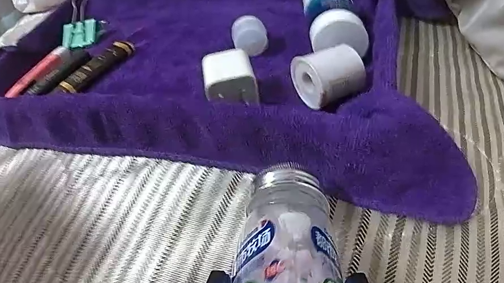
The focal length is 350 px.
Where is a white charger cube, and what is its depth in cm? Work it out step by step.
Position in the image: (227, 76)
Edge pixels: (203, 80), (254, 74)
Apparent size = √((254 − 203)² + (80 − 74)²) = 51 px
Physical size ≈ 2.7 cm
Depth = focal length × physical size / apparent size = 350 × 2.7 / 51 = 18.5 cm
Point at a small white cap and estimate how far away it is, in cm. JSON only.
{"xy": [250, 34], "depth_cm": 21.4}
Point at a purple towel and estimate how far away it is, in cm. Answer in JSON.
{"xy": [179, 130], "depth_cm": 15.8}
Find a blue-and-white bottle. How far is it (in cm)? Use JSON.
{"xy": [332, 14], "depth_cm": 19.1}
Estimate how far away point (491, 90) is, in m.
0.208
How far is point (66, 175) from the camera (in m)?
0.179
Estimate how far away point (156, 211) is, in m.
0.161
